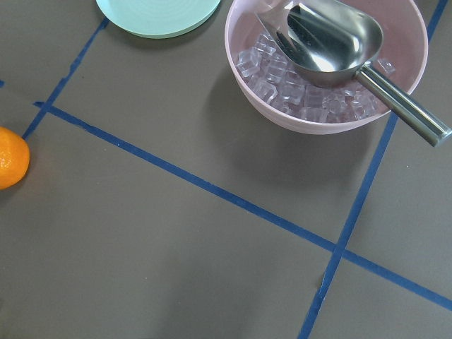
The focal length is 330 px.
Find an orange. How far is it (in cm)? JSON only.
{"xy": [15, 151], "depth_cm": 37.1}
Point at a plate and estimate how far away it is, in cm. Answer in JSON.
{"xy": [156, 19], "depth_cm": 44.2}
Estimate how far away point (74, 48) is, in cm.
44.3
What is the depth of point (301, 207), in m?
0.374
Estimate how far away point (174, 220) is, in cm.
37.7
